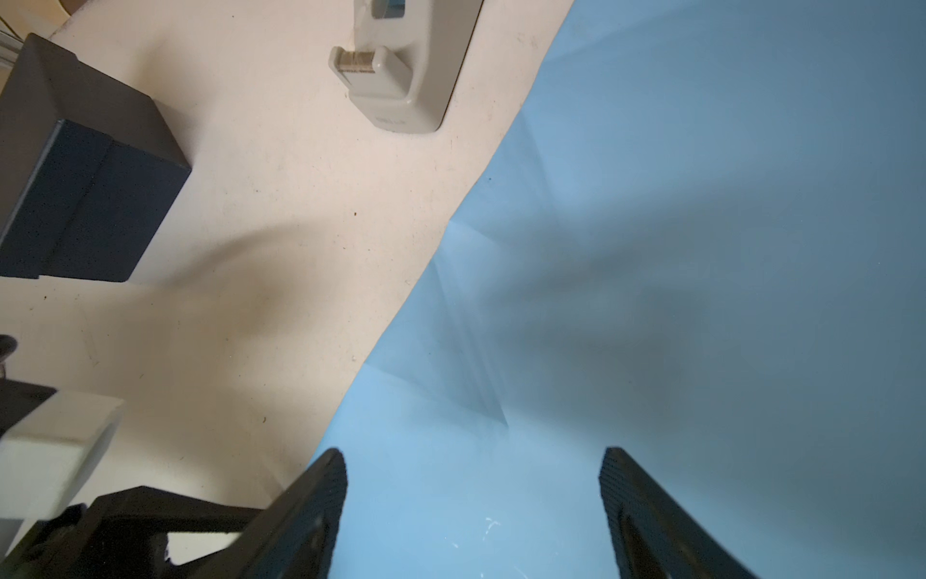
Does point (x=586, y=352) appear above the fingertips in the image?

yes

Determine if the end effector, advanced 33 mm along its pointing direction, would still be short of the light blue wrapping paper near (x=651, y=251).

yes

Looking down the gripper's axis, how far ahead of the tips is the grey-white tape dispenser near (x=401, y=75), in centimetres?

12.0 cm

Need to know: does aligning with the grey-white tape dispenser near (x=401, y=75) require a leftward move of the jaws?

yes

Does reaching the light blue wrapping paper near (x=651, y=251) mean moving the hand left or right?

right

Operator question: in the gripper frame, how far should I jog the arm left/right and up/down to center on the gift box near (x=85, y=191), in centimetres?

29.4 cm left; 3.6 cm up

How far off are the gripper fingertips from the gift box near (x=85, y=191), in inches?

13.7 in

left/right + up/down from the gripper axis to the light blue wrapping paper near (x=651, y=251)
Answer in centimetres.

7.6 cm right; 3.8 cm up

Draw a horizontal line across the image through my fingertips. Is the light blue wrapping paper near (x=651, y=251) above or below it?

above

